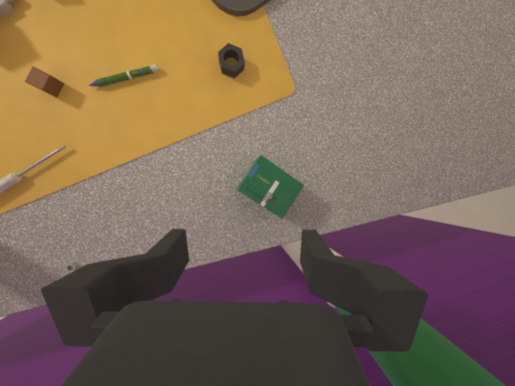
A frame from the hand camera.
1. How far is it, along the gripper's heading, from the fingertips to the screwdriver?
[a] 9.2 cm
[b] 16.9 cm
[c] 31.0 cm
b
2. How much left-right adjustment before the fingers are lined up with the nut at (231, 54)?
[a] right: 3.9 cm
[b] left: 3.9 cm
b
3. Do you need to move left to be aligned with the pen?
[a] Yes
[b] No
a
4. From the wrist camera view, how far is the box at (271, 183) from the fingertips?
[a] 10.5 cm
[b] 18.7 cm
b
